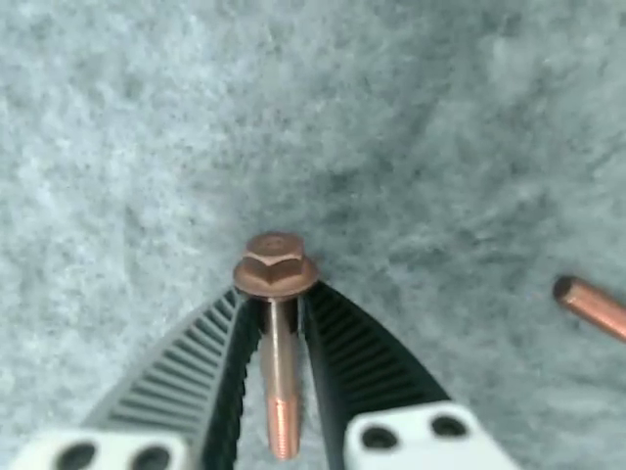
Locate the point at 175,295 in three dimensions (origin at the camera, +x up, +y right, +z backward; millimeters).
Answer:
(-17, -40, -131)

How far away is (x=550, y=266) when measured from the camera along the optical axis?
12.7cm

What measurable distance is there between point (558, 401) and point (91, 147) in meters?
0.157

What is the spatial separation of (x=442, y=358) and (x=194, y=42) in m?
0.113

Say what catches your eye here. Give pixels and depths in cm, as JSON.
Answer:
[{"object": "bolt", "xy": [276, 267], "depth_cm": 10.9}]

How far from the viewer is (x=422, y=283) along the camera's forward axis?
0.129 m

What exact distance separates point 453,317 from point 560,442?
5.8 centimetres

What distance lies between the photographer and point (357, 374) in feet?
0.296

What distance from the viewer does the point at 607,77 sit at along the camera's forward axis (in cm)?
11.4

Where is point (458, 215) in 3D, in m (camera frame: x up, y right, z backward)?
(0.006, 0.041, -0.124)

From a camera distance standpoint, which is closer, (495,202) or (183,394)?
(183,394)

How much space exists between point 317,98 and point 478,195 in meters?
0.052

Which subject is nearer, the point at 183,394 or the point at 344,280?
the point at 183,394

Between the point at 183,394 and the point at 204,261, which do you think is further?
the point at 204,261

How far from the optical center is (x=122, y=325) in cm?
13.3

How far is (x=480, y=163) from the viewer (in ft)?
0.395

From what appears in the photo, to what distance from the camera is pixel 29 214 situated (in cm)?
12.5

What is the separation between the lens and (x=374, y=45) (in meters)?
0.110
